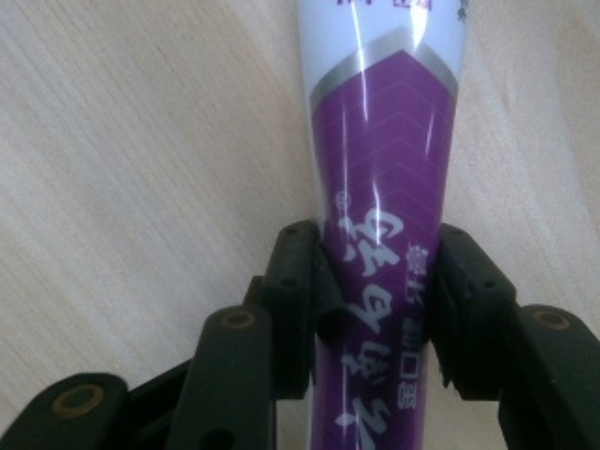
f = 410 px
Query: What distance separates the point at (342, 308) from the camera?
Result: 0.074 meters, roughly.
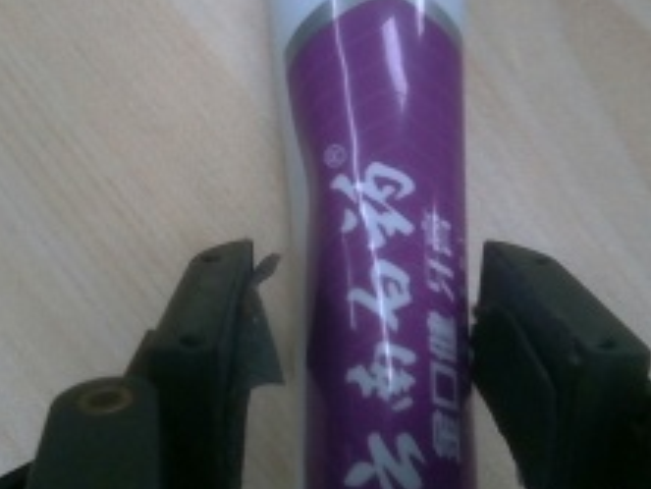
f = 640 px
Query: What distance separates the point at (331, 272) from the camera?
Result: 0.084 meters, roughly.
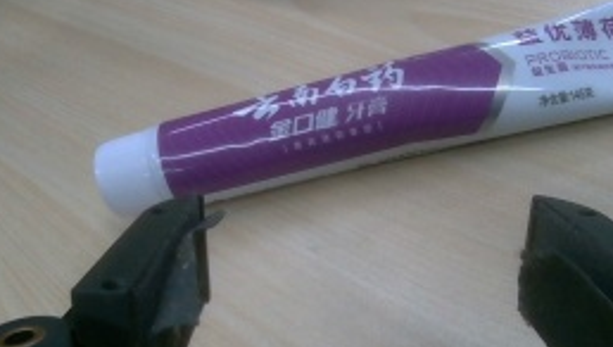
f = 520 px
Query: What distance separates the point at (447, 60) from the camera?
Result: 0.162 meters, roughly.
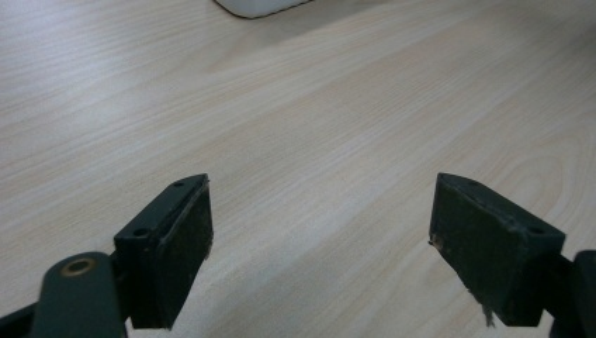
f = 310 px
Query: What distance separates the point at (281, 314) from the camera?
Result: 0.120 meters, roughly.
